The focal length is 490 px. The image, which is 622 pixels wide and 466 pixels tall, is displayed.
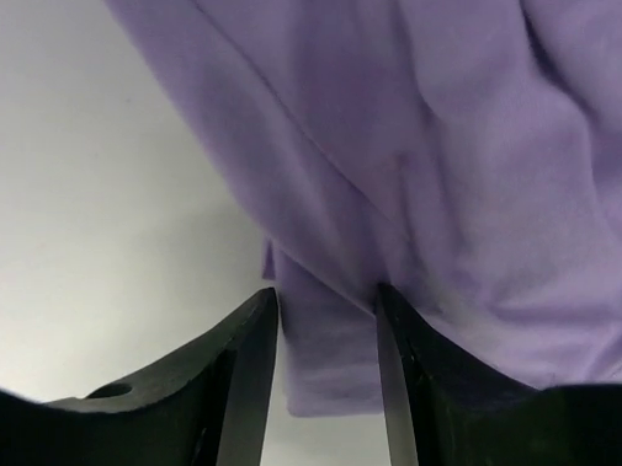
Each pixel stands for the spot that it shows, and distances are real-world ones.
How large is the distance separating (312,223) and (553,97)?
7.0 cm

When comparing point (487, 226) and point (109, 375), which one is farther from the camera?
point (109, 375)

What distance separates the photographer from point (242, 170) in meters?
0.132

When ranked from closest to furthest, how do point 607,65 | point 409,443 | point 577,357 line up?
point 409,443 → point 607,65 → point 577,357

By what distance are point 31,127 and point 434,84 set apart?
0.112m

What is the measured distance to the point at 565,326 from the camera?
13.6 cm

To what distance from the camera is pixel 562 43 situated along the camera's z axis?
0.111 m

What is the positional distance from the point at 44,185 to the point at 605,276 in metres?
0.163

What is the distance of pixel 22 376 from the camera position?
6.70 inches

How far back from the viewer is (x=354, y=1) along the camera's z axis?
116 millimetres

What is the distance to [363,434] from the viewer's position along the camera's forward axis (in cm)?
16.7

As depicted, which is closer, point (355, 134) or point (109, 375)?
point (355, 134)

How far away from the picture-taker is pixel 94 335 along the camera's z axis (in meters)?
0.162

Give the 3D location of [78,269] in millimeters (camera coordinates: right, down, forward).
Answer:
(-72, 11, 155)

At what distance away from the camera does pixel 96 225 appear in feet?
0.492

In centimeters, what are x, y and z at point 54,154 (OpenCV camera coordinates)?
(-7.3, -2.3, 14.4)

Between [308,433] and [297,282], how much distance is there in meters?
0.060

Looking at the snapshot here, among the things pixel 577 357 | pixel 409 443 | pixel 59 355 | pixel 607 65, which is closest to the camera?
pixel 409 443

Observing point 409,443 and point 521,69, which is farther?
point 521,69

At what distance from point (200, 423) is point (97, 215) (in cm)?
9.4

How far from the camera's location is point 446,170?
0.127m

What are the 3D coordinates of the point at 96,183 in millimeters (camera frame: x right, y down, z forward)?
(-62, -14, 146)

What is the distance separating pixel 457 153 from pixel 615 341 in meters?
0.077
